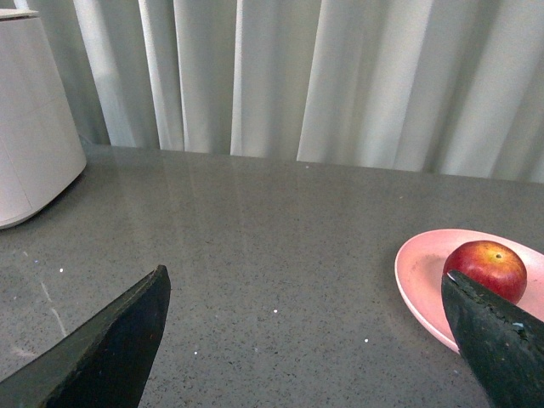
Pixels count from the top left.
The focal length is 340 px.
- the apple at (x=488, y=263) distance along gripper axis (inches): 8.0
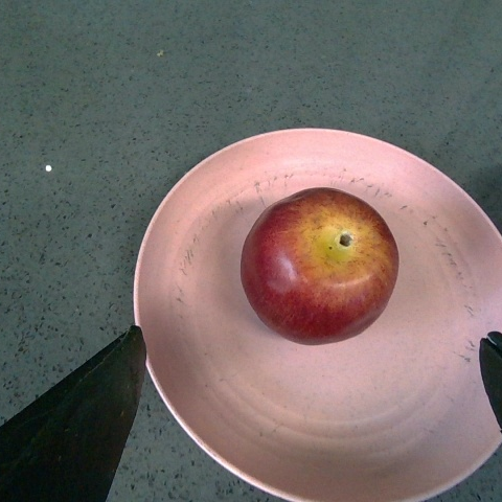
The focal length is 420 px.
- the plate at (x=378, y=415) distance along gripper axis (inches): 2.7
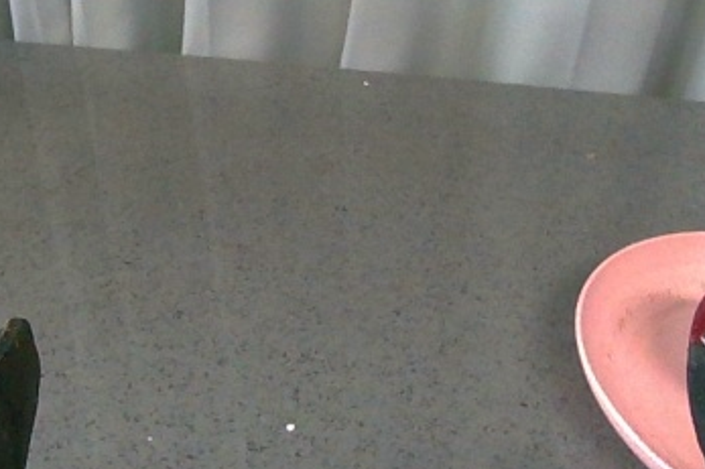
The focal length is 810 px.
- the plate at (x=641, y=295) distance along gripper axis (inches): 11.4
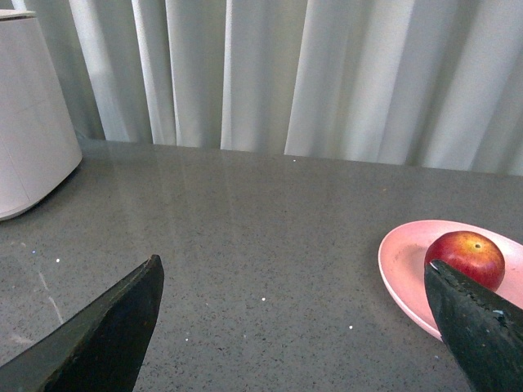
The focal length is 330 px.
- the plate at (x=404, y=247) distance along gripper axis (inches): 11.3
